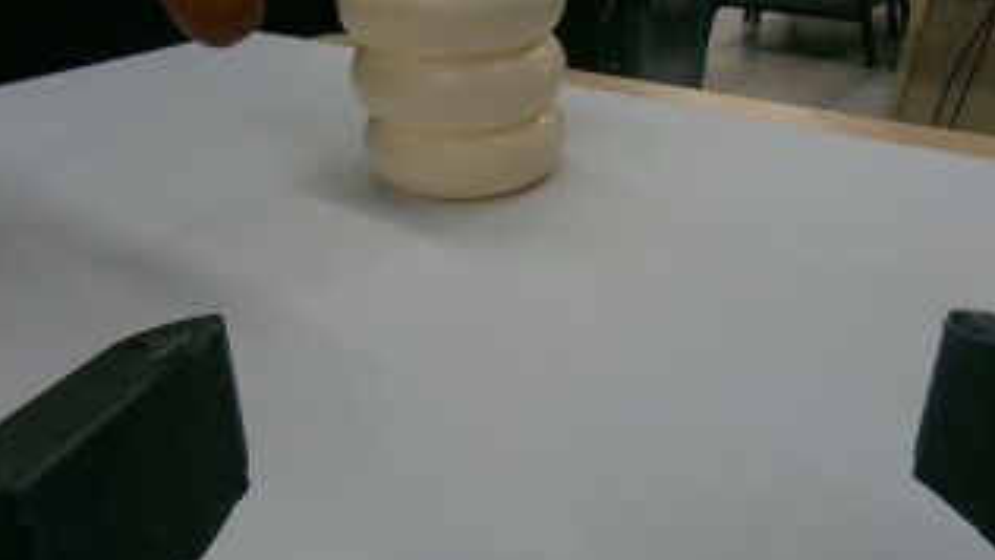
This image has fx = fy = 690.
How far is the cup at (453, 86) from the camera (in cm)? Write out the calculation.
True size ≈ 9.4 cm
Opposite edges: (354, 86), (558, 86)
Apparent size = 558 - 354 = 204 px
Depth = focal length × true size / apparent size = 690 × 9.4 / 204 = 31.8 cm
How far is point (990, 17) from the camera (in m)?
1.213
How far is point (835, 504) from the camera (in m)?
0.174
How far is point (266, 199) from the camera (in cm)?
34.2
